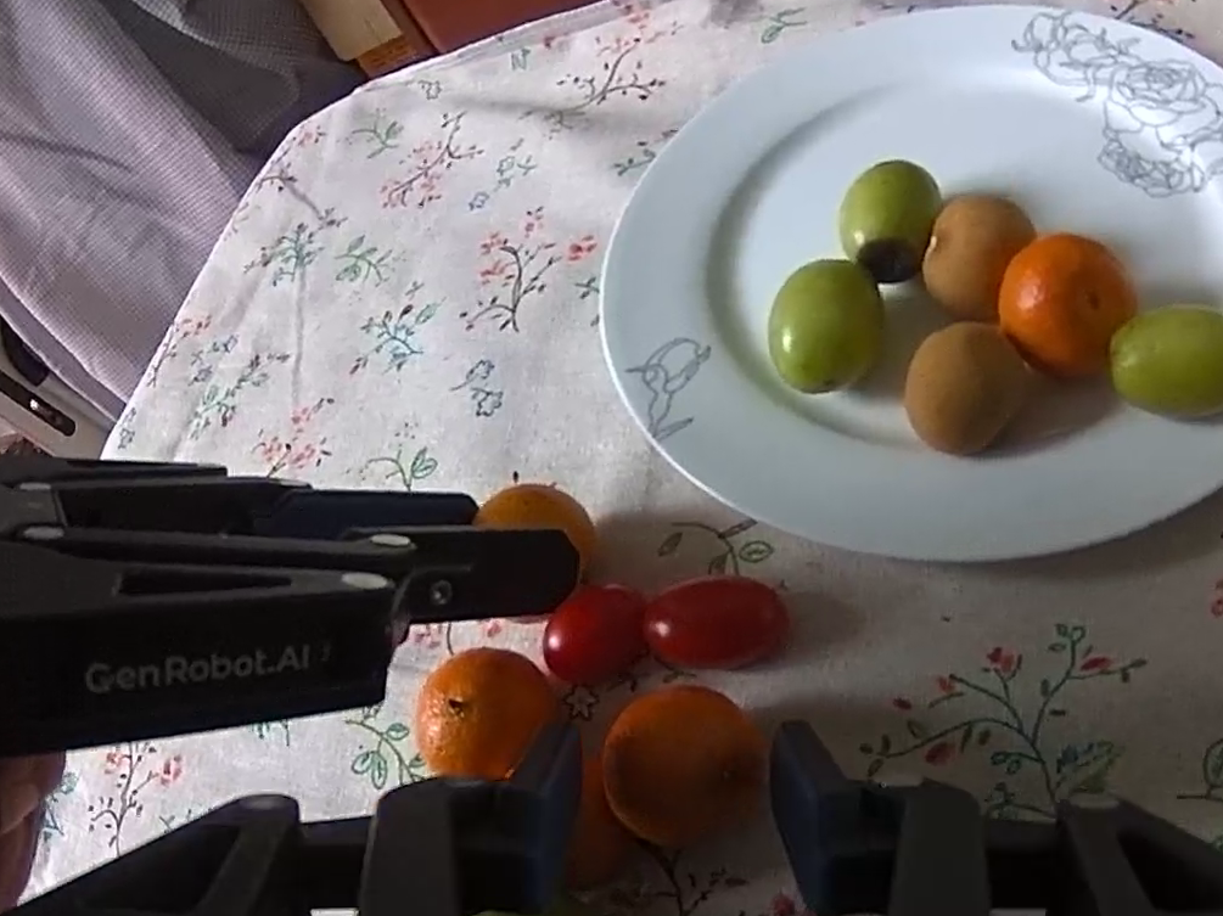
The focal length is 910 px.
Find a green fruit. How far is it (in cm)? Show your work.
Pixel: (825, 321)
Opposite edges: (768, 326), (882, 326)
Size in pixels = 882 - 768 = 114 px
Physical size ~ 2.7 cm
Depth = focal length * physical size / size in pixels = 910 * 2.7 / 114 = 21.6 cm
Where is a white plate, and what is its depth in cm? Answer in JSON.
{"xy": [1103, 123], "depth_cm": 22.9}
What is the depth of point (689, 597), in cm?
19.4
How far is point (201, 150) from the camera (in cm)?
50.1
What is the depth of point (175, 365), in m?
0.367
